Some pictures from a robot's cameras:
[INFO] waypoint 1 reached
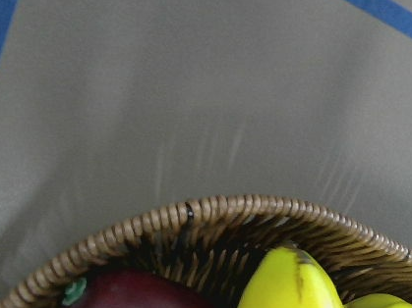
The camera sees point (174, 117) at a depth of 19.5 centimetres.
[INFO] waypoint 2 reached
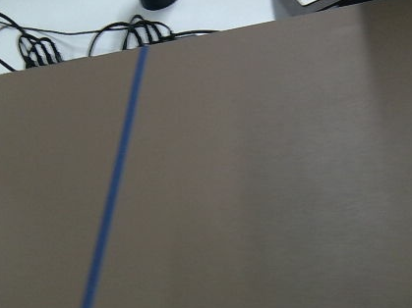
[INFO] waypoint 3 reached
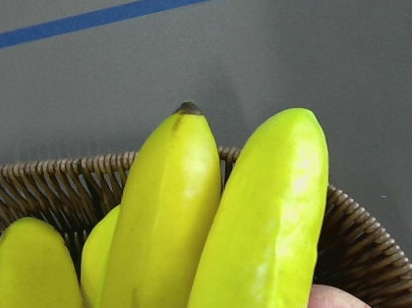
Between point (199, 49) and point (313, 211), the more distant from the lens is point (199, 49).
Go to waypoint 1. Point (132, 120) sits 19.0 centimetres from the camera.
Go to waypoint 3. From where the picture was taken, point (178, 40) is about 28.0 centimetres away.
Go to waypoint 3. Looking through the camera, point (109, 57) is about 28.6 centimetres away.
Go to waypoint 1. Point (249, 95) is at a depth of 20.3 centimetres.
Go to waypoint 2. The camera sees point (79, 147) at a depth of 46.6 centimetres.
